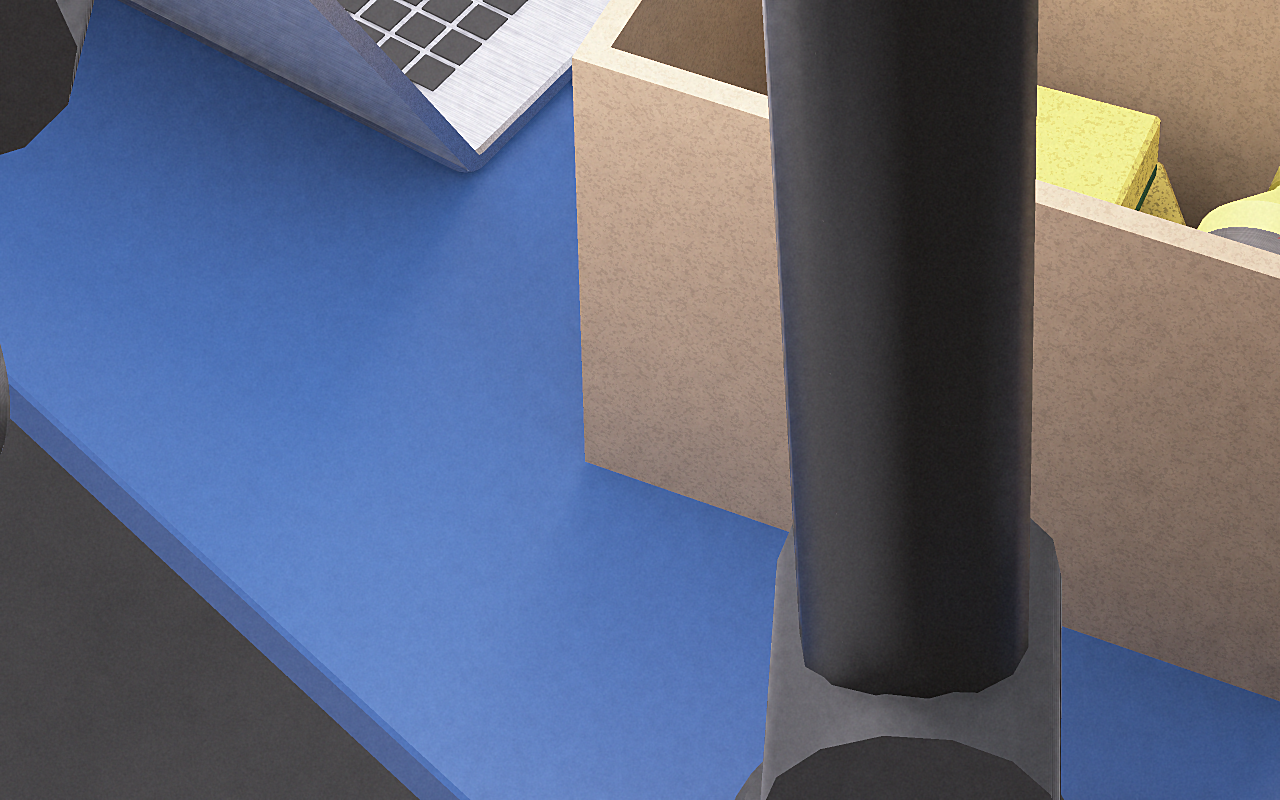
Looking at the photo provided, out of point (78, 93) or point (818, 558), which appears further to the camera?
point (78, 93)

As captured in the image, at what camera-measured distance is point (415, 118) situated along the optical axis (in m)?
1.521

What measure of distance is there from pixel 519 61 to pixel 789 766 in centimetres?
50.2

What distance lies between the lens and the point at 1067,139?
4.659 ft

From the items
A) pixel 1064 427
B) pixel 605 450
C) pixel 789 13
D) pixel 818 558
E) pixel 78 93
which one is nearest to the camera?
pixel 789 13

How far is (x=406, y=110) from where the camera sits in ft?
4.970

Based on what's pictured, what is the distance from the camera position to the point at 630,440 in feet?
4.771

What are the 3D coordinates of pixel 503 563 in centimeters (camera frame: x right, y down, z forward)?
(-5.3, 6.3, 144.4)

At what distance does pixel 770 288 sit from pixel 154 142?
14.08 inches

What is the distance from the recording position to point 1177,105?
1.471m

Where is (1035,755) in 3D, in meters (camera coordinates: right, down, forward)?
(0.126, 0.113, 1.193)

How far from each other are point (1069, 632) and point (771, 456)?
0.131m

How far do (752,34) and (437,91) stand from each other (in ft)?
0.599

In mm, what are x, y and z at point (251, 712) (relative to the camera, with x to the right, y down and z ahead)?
(-259, 209, 2500)

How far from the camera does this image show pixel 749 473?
143.7 cm

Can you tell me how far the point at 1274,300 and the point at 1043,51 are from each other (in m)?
0.262

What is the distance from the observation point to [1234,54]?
143.9 cm

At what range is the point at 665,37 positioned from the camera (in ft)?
4.489

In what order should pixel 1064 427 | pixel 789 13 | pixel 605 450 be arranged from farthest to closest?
pixel 605 450 > pixel 1064 427 > pixel 789 13

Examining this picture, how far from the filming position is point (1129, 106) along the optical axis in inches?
58.37

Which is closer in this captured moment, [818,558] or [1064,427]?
[818,558]

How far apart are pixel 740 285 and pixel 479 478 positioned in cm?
16.7
